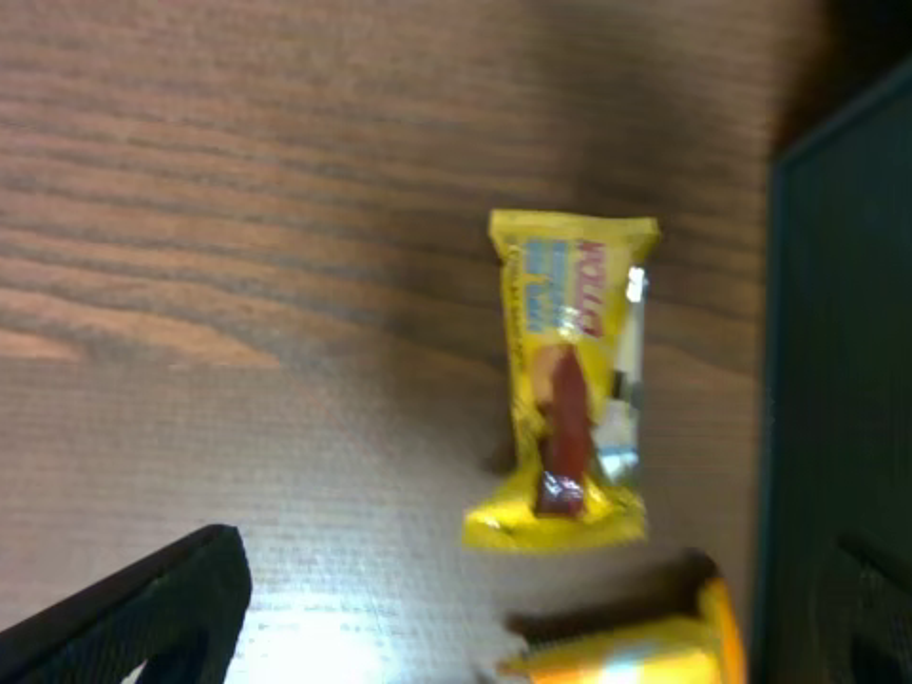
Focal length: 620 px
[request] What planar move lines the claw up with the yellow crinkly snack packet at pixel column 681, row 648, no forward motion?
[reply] right 4.5 cm, then down 8.7 cm
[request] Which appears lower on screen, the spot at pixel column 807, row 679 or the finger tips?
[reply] the spot at pixel column 807, row 679
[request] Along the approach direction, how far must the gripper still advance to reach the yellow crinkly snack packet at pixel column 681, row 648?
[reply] 5.1 cm
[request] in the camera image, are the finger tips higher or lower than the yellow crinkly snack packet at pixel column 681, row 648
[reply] higher
